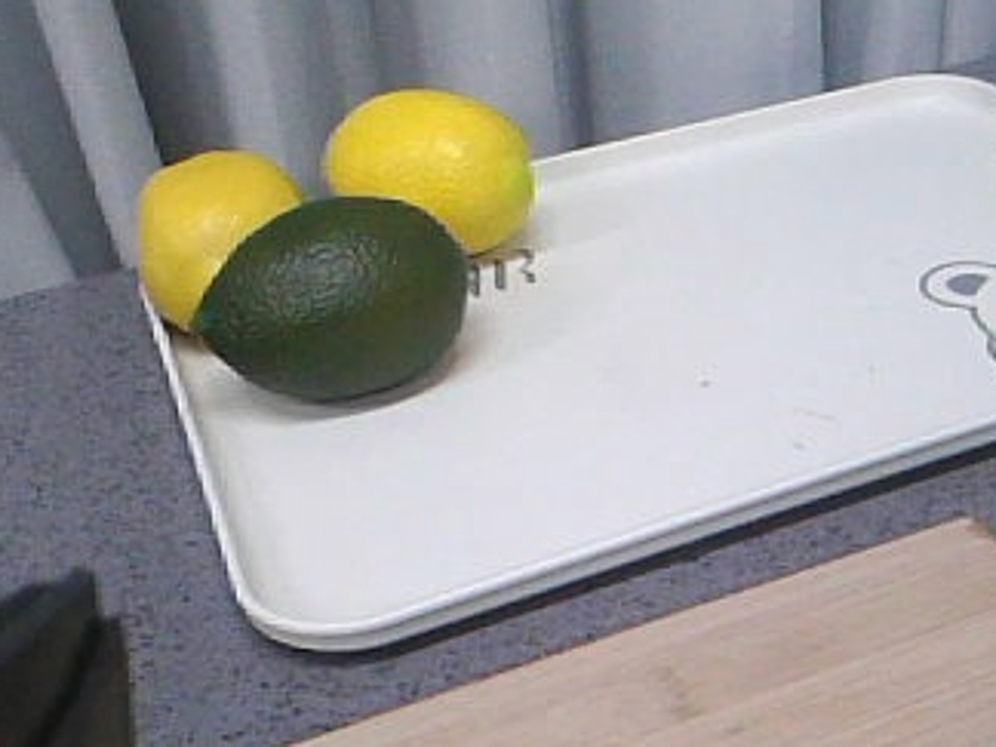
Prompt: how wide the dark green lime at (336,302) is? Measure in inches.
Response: About 2.9 inches across.

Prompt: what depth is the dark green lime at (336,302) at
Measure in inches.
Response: Roughly 18.1 inches from the viewpoint.

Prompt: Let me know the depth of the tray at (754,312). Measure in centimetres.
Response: 52.8 centimetres from the camera.

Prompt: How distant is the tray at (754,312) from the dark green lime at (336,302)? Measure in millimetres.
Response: The distance is about 150 millimetres.

